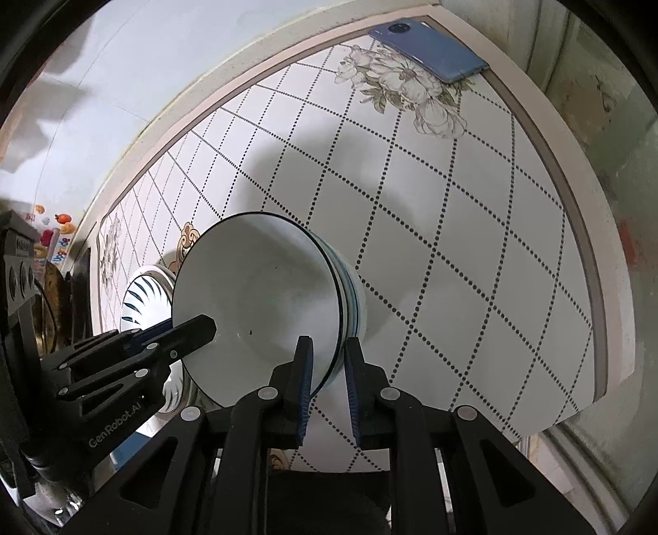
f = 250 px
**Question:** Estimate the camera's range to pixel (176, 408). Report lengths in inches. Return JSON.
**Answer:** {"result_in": 9.0}

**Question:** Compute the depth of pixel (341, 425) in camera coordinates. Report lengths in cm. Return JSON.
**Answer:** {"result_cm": 20.7}

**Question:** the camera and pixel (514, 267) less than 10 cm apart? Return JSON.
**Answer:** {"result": false}

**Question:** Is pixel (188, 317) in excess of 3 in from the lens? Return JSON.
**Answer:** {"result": true}

